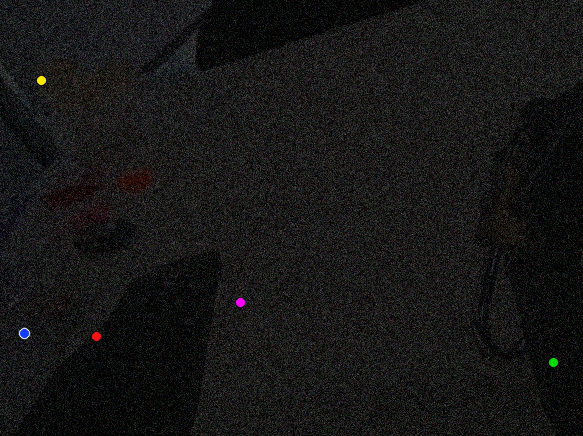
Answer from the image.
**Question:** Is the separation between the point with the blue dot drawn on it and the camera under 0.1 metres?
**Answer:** no

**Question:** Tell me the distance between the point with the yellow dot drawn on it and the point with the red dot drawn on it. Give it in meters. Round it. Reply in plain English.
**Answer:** roughly 0.70 metres

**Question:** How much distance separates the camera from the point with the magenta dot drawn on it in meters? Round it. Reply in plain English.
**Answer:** Its depth is about 0.31 metres.

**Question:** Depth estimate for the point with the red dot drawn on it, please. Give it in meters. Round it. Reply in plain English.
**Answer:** Depth: 0.07 metres.

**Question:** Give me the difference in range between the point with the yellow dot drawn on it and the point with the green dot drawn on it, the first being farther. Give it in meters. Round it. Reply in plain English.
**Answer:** 0.58 metres more distance.

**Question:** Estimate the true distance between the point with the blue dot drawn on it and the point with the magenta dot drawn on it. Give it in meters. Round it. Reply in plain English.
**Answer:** Somewhere around 0.13 metres.

